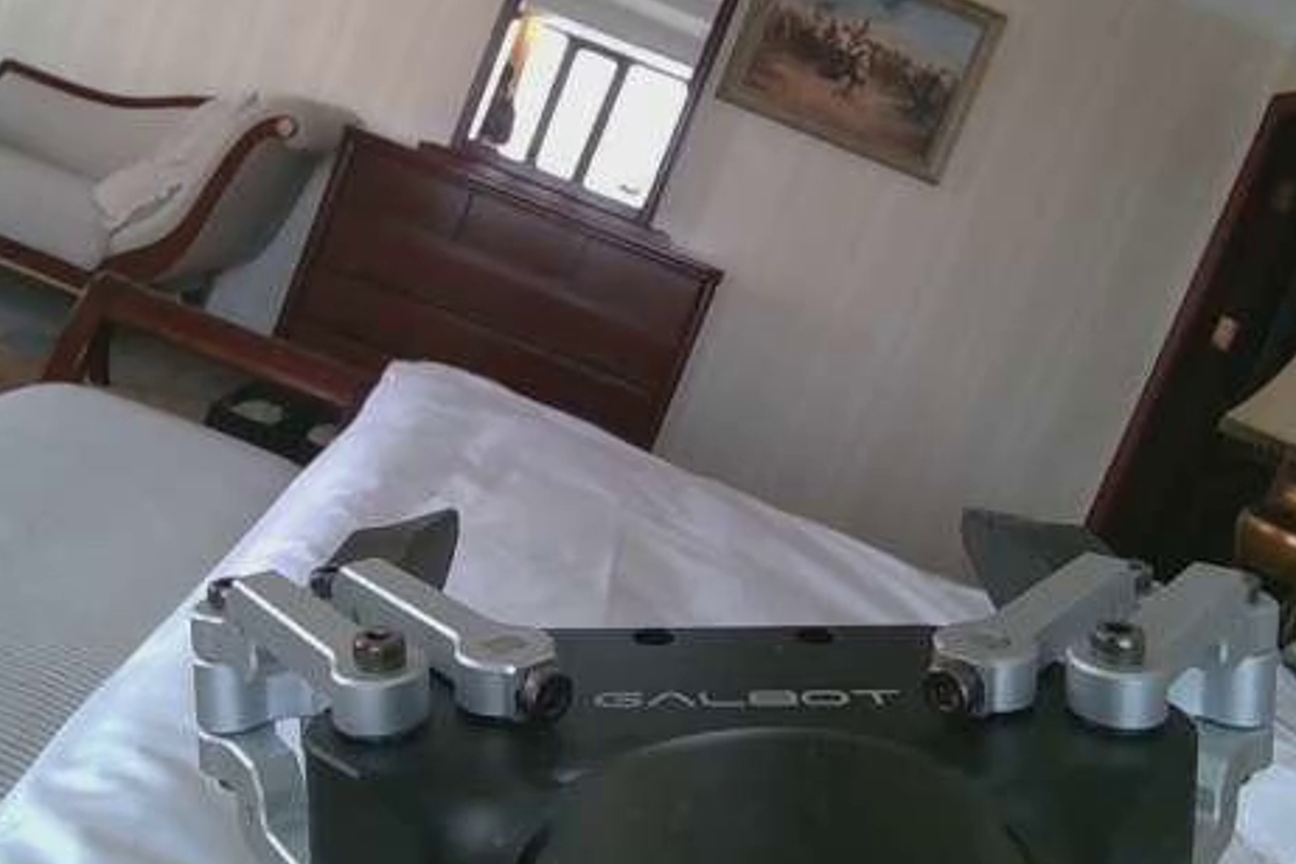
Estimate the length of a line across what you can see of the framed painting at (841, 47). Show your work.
Actual span ~ 79.9 cm
Edges: (748, 9), (969, 99)
Span in pixels = sqrt((969 - 748)**2 + (99 - 9)**2) = 239 px
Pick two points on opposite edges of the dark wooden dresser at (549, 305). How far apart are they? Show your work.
Actual span ~ 114.7 cm
Edges: (314, 227), (689, 352)
Span in pixels = sqrt((689 - 314)**2 + (352 - 227)**2) = 395 px
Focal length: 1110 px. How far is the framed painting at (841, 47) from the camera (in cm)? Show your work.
Depth = focal length * actual span / span in pixels = 1110 * 79.9 / 239 = 371.1 cm
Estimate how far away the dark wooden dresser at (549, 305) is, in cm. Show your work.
Depth = focal length * actual span / span in pixels = 1110 * 114.7 / 395 = 322.3 cm
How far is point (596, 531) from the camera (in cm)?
128.0
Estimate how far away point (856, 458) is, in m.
3.79
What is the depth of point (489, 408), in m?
1.63
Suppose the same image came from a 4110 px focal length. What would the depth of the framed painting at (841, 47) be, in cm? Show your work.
Depth = focal length * actual span / span in pixels = 4110 * 79.9 / 239 = 1374.0 cm
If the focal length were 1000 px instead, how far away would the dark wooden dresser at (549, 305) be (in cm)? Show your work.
Depth = focal length * actual span / span in pixels = 1000 * 114.7 / 395 = 290.4 cm
